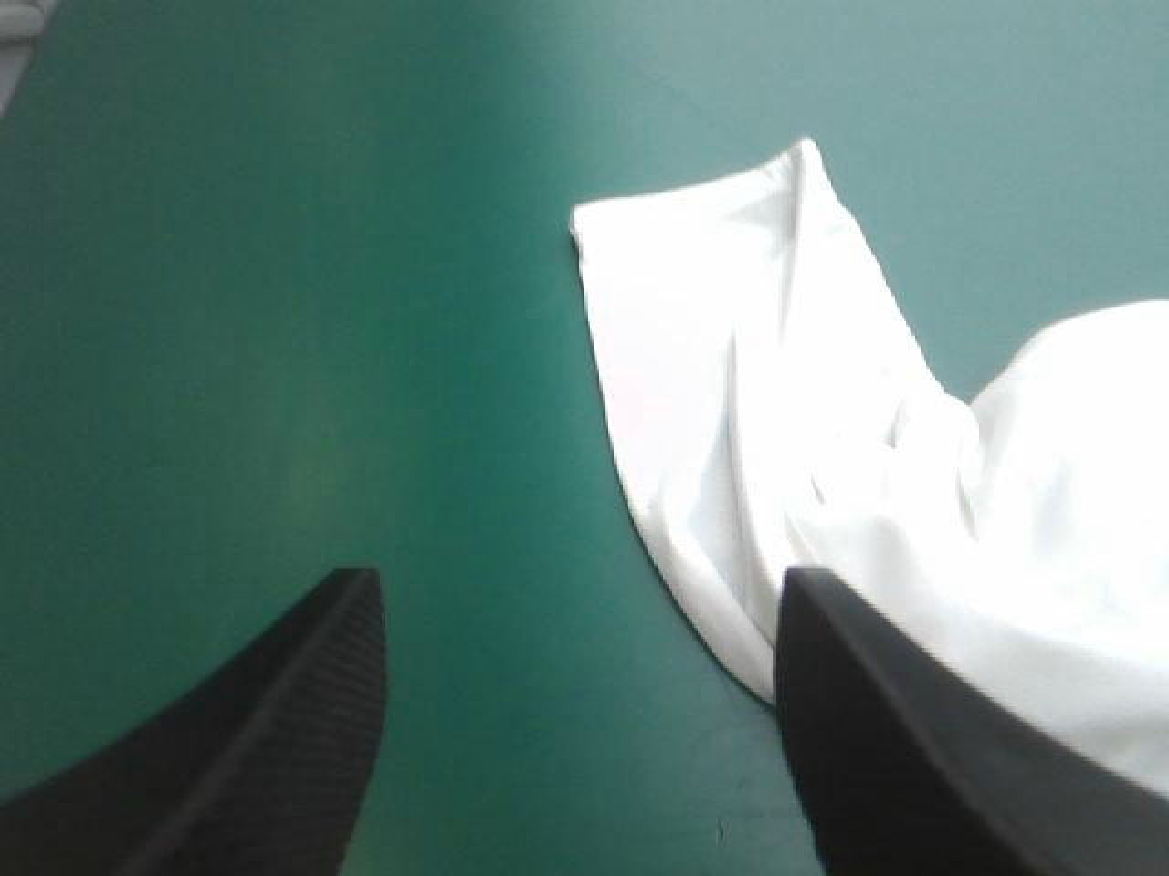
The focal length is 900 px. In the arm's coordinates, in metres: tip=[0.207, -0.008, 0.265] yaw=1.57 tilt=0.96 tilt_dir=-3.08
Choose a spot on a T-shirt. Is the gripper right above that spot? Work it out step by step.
T-shirt: at (841, 495)
Where the gripper would land: (647, 844)
Error right in the picture ~ 0.079 m
Error up in the picture ~ 0.116 m
Picture right, in the arm's axes = (cos(yaw), sin(yaw)) = (cos(1.57), sin(1.57)) = (0.001, 1.000)
Picture up, in the arm's axes = (-sin(yaw), cos(yaw)) = (-1.000, 0.001)
Move = error right * picture right + error up * picture up = 0.079 * (0.001, 1.000) + 0.116 * (-1.000, 0.001) = (-0.116, 0.079) m
New position = tip + move = (0.207, -0.008) + (-0.116, 0.079) = (0.091, 0.071) m
Length of the move = sqrt((-0.116)**2 + 0.079**2) = 0.140 m
Lined up (within 0.02 m)? 0.140 >= 0.02, so no
